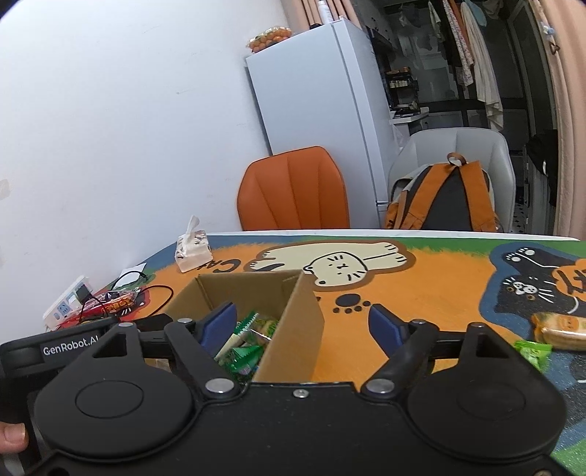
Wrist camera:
[request] Tell me the distance from the viewpoint to the box at pixel x=293, y=322. I need it in mm. Digits only.
[reply] 238
[request] Tell me the distance from the viewpoint to the spot at pixel x=481, y=64. I need it in mm. Digits only.
[reply] 1551
[request] Tell me the distance from the viewpoint to the spot at pixel x=306, y=279. I need it in mm. Digits only.
[reply] 288
[request] Tell me the distance from the viewpoint to the spot at pixel x=114, y=48. I need it in mm. Digits only.
[reply] 626
